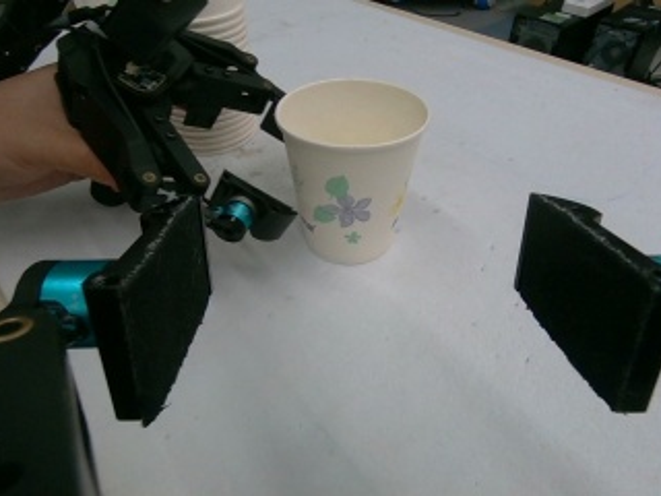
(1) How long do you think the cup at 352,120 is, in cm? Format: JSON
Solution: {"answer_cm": 9.9}
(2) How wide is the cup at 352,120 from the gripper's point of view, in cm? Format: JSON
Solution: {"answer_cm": 5.7}
